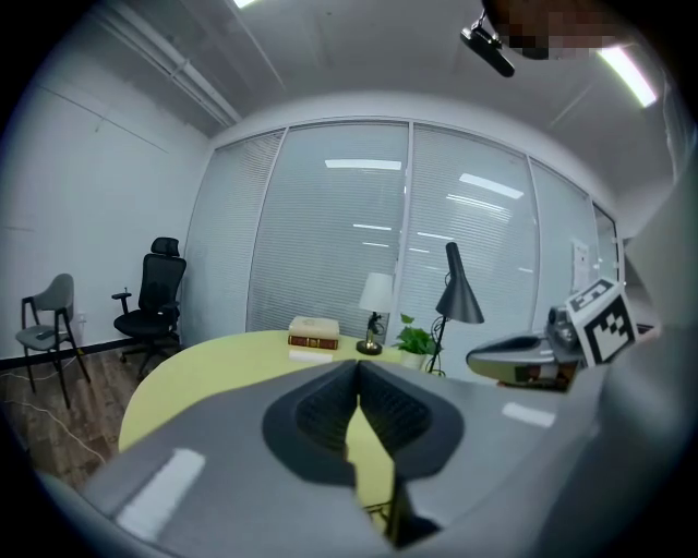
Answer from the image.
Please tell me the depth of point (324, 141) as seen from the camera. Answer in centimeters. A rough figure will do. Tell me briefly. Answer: Looking through the camera, point (324, 141) is about 112 centimeters away.
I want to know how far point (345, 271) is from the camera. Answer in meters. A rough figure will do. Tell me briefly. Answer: The depth of point (345, 271) is 1.06 meters.
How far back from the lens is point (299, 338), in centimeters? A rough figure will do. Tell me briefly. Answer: Point (299, 338) lies at roughly 68 centimeters from the camera.
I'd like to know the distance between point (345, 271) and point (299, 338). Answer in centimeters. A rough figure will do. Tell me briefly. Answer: Point (345, 271) and point (299, 338) are 52 centimeters apart.
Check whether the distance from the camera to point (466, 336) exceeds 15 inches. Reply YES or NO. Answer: YES
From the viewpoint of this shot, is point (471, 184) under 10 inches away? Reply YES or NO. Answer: NO
